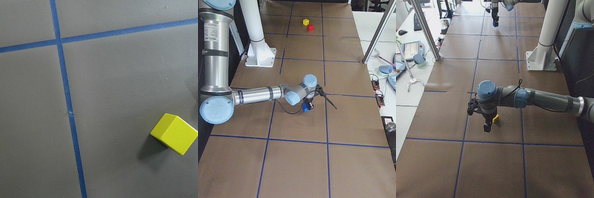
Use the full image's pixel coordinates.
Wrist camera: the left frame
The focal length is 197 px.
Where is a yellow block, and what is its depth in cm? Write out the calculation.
Pixel: (174, 134)
Endpoints: (166, 145), (183, 120)
Size in the image = √((183 − 166)² + (145 − 120)²) = 30 px
True size ≈ 5.0 cm
Distance from the camera = focal length × true size / size in the image = 197 × 5.0 / 30 = 32.8 cm
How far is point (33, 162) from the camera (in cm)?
36.8
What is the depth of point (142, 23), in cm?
36.6
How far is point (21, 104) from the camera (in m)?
0.363
